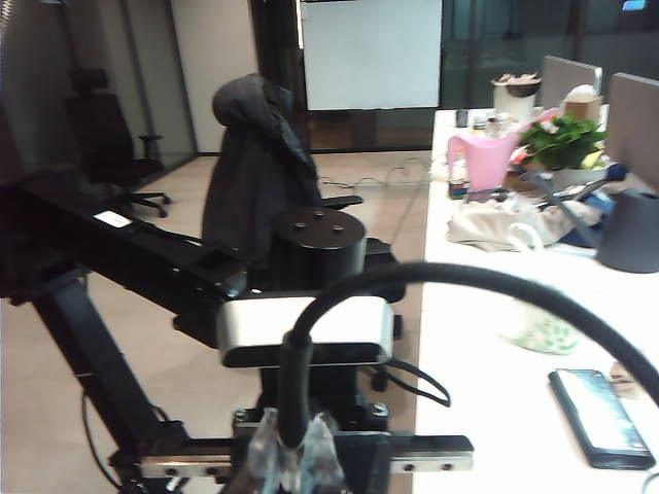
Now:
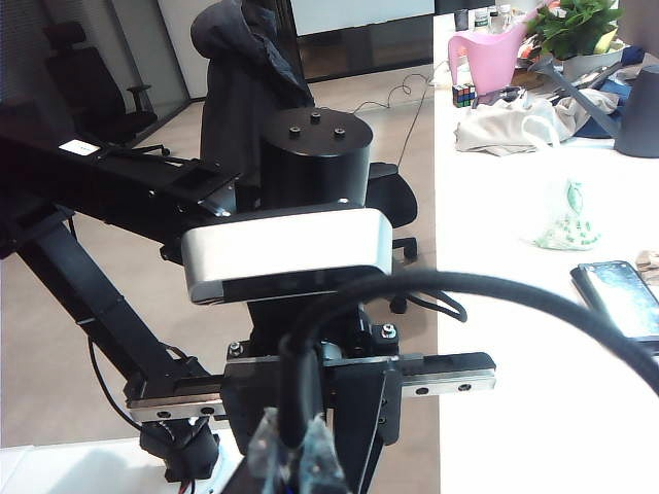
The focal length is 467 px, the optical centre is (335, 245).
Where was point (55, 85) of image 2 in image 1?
[69, 125]
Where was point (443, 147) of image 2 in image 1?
[435, 235]
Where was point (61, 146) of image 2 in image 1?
[96, 216]
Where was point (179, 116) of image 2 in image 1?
[184, 167]
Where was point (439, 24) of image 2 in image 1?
[440, 118]
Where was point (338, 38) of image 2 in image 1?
[345, 117]
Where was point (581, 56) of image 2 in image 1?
[568, 169]
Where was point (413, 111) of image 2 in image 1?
[409, 192]
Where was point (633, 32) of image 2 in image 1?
[619, 151]
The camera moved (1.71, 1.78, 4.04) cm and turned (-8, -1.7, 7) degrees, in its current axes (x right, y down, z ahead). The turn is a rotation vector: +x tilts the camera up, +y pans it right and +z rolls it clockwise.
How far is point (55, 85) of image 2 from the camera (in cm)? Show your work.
Match in image 1: (69, 125)
Lens distortion: small
With the camera's turn undone = (69, 125) rotated by (8, 1.7, -7) degrees = (60, 89)
Parallax in x = 60 - 55 = 5 px, too small to triangulate
Depth by eye ≈ 368.3 cm
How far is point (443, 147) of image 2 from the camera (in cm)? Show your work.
Match in image 1: (435, 235)
Lens distortion: small
With the camera's turn undone = (435, 235) rotated by (8, 1.7, -7) degrees = (445, 156)
Parallax in y = 156 - 147 = 9 px, too small to triangulate
Depth by eye ≈ 126.6 cm
